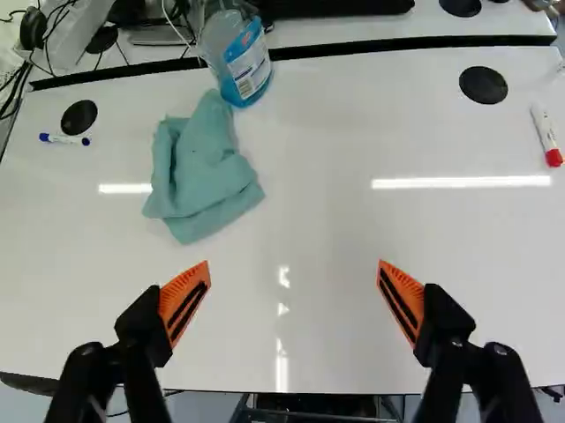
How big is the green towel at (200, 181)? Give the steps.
Physical size ≈ 21.8 cm
Opposite edges: (161, 121), (227, 223)
Size in pixels = √((227 - 161)² + (223 - 121)²) = 121 px
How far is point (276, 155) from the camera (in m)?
0.39
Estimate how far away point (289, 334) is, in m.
0.32
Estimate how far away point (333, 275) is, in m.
0.33
